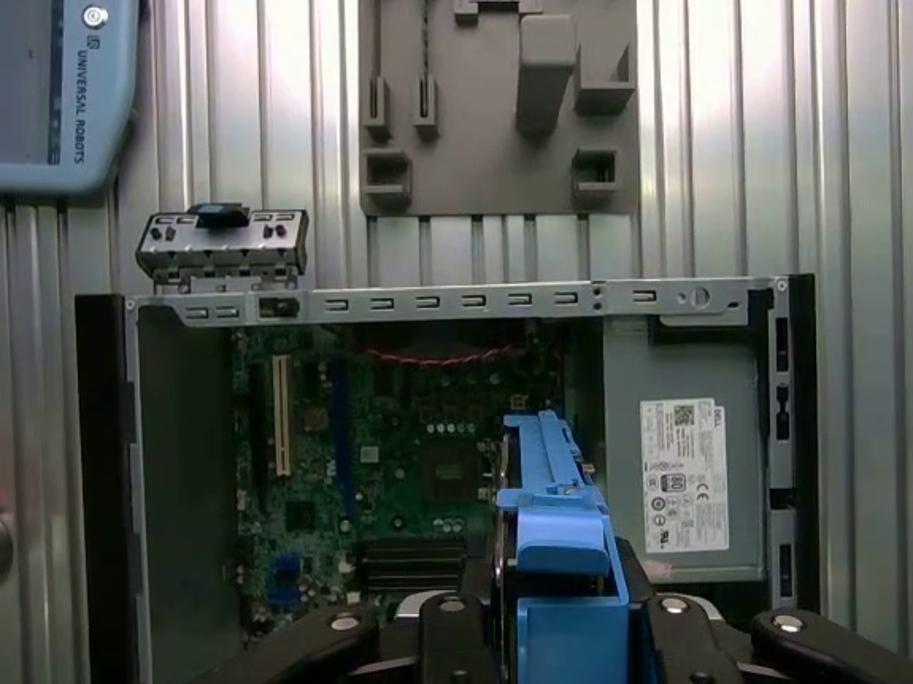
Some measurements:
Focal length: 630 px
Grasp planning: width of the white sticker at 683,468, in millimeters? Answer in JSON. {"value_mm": 43}
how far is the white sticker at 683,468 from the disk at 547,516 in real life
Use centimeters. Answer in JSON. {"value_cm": 20.7}
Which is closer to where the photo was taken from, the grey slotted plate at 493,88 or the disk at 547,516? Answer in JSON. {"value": "disk"}
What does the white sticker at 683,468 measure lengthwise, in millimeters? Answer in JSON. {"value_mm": 77}
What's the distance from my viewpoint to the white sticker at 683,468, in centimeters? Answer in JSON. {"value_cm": 31.7}
